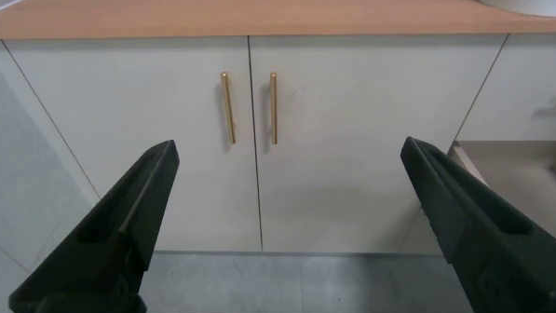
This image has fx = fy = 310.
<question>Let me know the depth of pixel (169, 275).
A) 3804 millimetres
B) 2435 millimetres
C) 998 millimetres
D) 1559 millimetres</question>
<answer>C</answer>
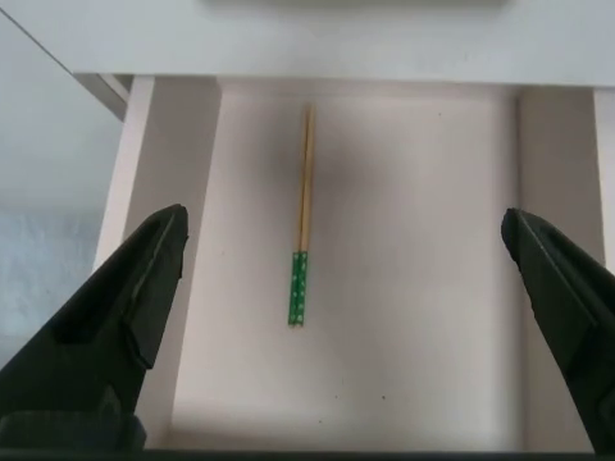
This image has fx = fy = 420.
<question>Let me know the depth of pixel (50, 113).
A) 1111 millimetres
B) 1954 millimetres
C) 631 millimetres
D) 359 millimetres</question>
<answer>D</answer>
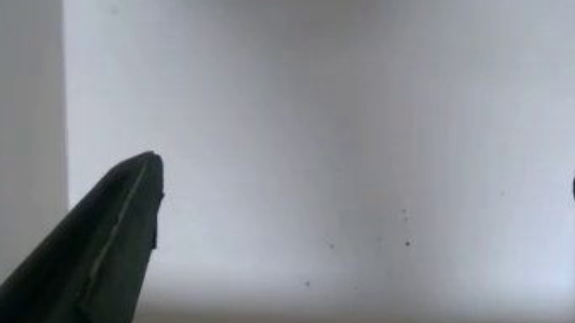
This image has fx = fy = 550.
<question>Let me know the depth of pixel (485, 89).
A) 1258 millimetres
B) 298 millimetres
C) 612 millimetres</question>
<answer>B</answer>
